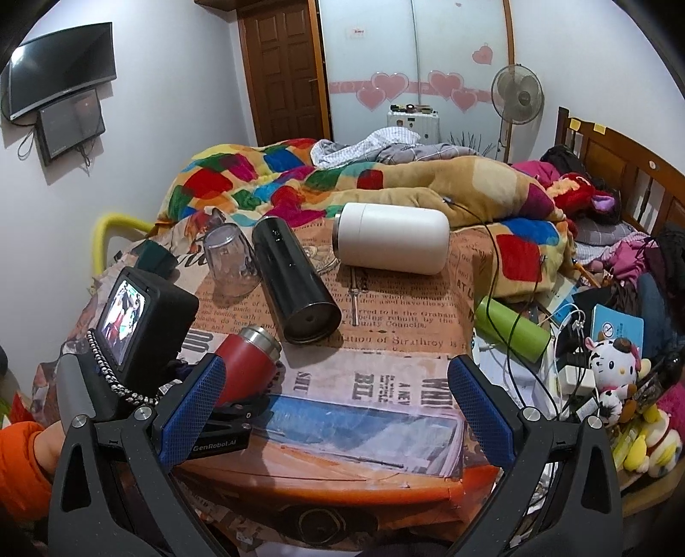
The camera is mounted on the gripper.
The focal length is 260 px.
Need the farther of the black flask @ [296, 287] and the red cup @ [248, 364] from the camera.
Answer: The black flask
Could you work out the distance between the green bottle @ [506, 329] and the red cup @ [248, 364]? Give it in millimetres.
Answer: Approx. 425 millimetres
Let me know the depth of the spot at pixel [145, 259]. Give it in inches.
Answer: Approx. 13.9 inches
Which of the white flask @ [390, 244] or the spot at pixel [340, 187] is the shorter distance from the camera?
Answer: The white flask @ [390, 244]
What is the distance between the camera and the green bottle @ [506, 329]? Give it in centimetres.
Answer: Approx. 39.8 centimetres
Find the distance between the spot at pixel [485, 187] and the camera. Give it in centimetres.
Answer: Approx. 53.6 centimetres
